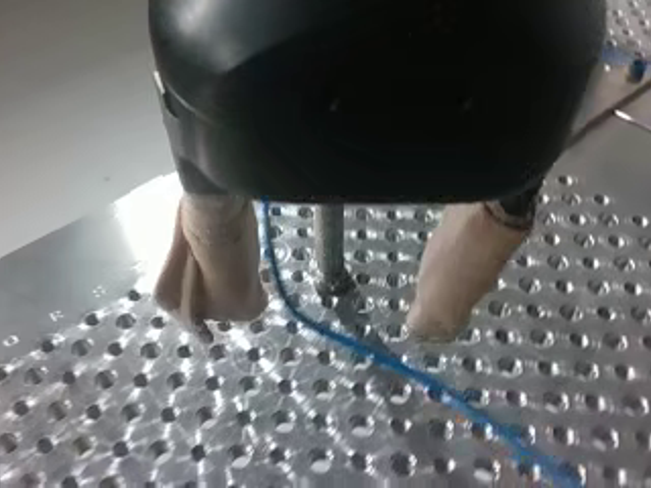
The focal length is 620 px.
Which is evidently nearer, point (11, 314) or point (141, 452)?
point (141, 452)

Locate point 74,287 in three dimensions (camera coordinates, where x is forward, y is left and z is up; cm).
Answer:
(27.0, 11.1, -1.9)

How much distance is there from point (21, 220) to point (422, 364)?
0.206 metres

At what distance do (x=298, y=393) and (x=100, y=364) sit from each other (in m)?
0.080

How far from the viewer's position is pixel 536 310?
0.262 meters

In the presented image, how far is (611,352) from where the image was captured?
244 mm

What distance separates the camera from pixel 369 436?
0.722 feet

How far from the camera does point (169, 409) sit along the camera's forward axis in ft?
0.749

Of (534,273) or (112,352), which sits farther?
(534,273)

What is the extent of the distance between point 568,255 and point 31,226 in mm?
254

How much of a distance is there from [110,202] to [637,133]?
284 mm

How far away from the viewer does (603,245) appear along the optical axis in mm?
286

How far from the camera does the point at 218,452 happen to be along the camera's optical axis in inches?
8.50

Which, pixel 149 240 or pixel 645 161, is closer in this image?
pixel 149 240

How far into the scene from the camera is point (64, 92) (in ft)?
1.264

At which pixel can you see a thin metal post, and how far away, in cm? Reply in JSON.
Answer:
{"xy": [332, 249], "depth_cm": 25.3}

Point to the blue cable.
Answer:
(377, 360)

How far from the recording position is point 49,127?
0.359 meters

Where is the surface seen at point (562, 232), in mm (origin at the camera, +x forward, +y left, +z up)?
(292, -110, 5)
